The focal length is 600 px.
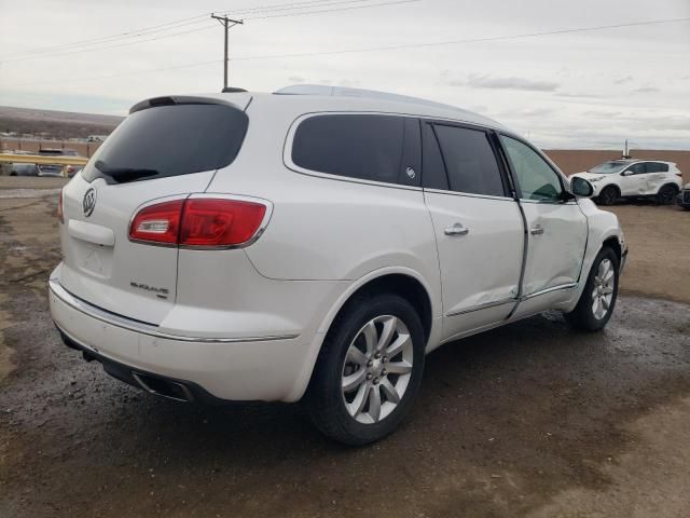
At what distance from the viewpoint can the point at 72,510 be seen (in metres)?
2.55

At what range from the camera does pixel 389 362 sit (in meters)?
3.17

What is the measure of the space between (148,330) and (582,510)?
2041mm

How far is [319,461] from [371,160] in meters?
1.55

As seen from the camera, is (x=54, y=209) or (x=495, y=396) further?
(x=54, y=209)

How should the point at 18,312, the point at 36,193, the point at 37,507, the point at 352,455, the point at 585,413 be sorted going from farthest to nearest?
the point at 36,193, the point at 18,312, the point at 585,413, the point at 352,455, the point at 37,507

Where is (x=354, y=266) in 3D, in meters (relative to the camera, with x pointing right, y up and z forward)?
(0.04, -0.03, 2.79)

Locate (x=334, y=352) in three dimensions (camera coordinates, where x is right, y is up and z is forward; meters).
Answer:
(-0.05, -0.43, 2.80)

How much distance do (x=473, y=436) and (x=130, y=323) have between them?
191cm

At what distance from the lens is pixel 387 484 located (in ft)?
9.21

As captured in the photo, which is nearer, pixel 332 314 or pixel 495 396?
pixel 332 314

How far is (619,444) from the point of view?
10.7ft

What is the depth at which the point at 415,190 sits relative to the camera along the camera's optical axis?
10.7 ft

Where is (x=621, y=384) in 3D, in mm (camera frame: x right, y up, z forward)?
(1901, -863, 4137)

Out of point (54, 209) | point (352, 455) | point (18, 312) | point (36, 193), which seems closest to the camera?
point (352, 455)

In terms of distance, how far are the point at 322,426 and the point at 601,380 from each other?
7.48 feet

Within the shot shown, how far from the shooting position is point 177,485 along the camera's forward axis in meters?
2.76

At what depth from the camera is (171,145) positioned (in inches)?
111

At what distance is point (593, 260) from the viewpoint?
4934 mm

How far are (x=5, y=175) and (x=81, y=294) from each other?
94.5 ft

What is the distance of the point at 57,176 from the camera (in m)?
29.3

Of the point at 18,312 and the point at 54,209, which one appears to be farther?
the point at 54,209

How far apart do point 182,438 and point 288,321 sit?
1090 millimetres
